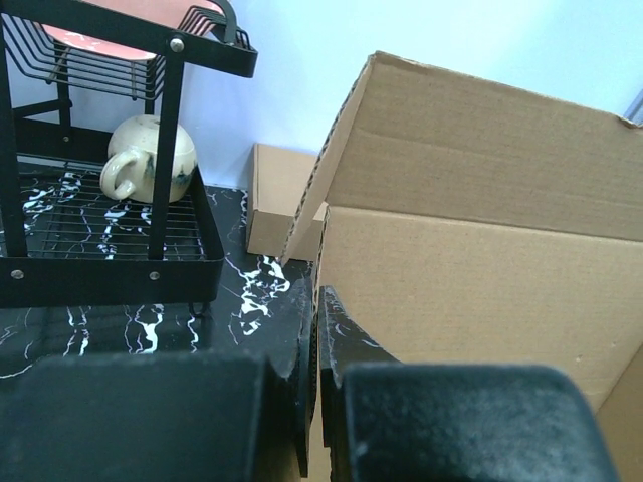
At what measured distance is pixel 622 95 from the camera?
0.673m

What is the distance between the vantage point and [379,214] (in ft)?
0.584

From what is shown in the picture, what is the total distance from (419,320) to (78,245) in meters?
0.374

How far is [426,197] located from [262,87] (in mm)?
429

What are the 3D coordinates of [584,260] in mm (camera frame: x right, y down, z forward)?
(152, 9, 225)

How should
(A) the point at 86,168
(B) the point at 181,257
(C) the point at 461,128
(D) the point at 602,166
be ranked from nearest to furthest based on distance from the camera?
(C) the point at 461,128
(D) the point at 602,166
(B) the point at 181,257
(A) the point at 86,168

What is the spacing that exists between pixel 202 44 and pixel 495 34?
1.571ft

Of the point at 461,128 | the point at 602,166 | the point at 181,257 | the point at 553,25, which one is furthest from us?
the point at 553,25

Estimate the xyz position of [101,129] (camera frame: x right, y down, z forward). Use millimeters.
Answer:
(-293, -154, 515)

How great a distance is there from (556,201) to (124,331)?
0.346 m

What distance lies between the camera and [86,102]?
492mm

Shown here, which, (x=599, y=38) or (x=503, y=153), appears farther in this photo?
(x=599, y=38)

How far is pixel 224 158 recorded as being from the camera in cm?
59.2

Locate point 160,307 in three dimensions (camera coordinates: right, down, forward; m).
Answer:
(-0.158, 0.061, 0.379)

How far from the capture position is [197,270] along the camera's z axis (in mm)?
348

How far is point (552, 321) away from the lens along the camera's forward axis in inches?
9.65

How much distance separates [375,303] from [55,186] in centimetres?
46.9

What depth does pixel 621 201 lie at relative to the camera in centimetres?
19.9

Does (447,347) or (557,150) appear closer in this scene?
(557,150)

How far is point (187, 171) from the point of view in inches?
18.99

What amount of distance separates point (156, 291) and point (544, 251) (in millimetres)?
301

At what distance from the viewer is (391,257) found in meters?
0.191

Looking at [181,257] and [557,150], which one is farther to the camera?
[181,257]
